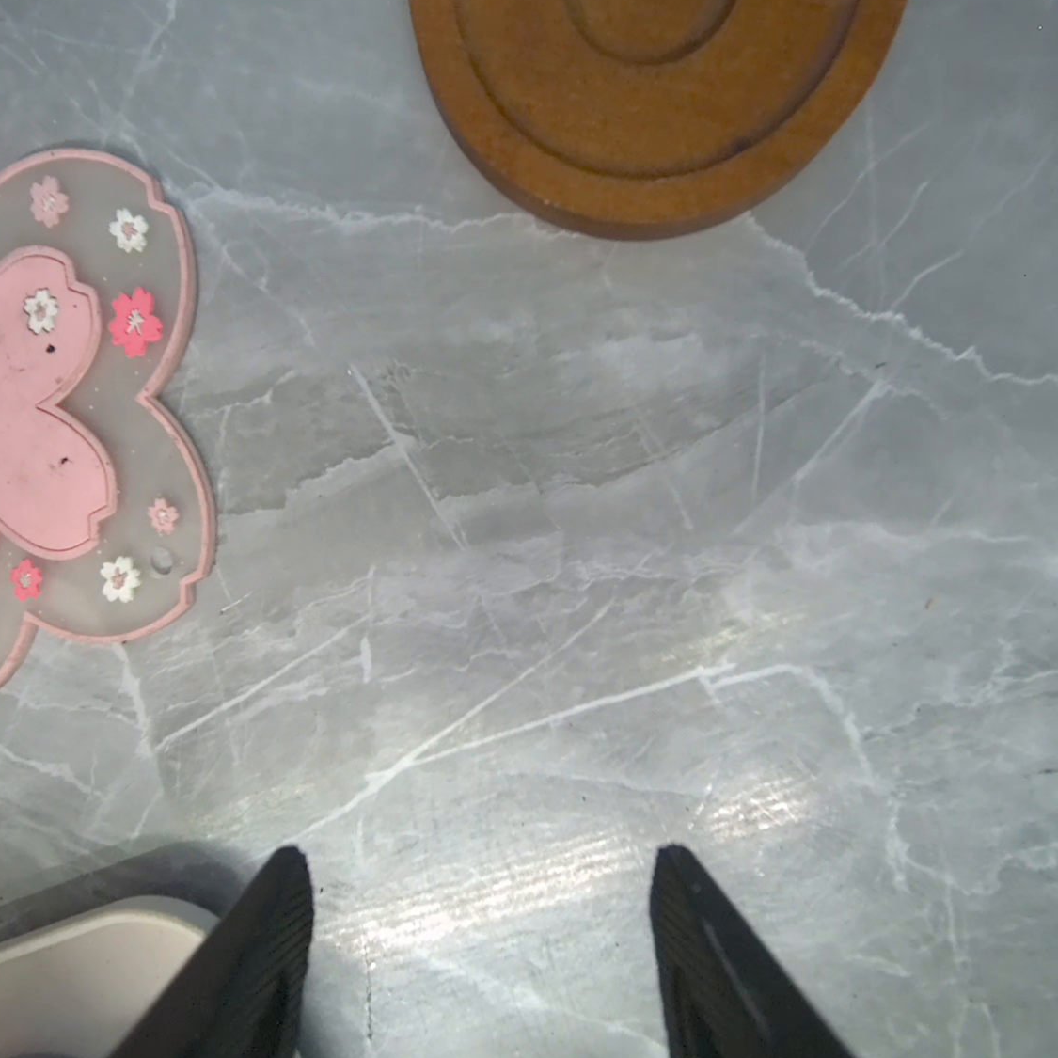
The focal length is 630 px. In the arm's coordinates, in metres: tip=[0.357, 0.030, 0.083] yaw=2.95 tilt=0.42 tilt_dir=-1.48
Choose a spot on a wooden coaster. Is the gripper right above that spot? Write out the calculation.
Wooden coaster: at (642, 98)
Going straight down, the gripper lands at: (505, 705)
Gap right in the picture ≈ 0.032 m
Gap up in the picture ≈ 0.136 m
Picture right, in the arm's axes = (cos(yaw), sin(yaw)) = (cos(2.95), sin(2.95)) = (-0.982, 0.190)
Picture up, in the arm's axes = (-sin(yaw), cos(yaw)) = (-0.190, -0.982)
Move = gap right · picture right + gap up · picture up = 0.032 · (-0.982, 0.190) + 0.136 · (-0.190, -0.982) = (-0.057, -0.127) m
Target = tip + move = (0.357, 0.030) + (-0.057, -0.127) = (0.300, -0.097) m
Distance to move = √((-0.057)² + (-0.127)²) = 0.139 m
Lined up (within 0.02 m)? 0.139 ≥ 0.02, so no
